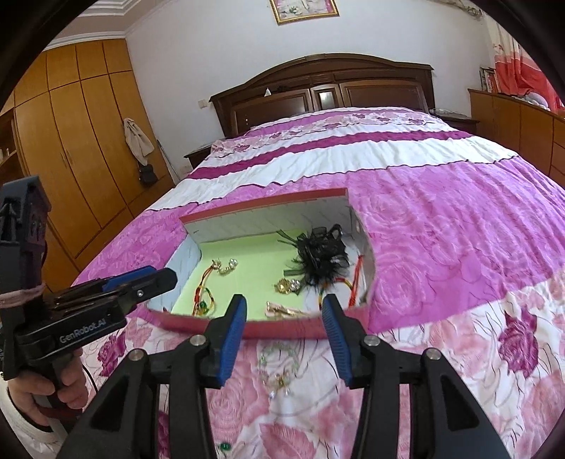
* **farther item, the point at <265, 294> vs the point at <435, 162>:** The point at <435, 162>
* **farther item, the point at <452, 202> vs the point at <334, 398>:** The point at <452, 202>
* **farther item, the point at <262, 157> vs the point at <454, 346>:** The point at <262, 157>
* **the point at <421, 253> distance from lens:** 9.4 inches
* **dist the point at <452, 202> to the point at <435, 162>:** 9.9 inches
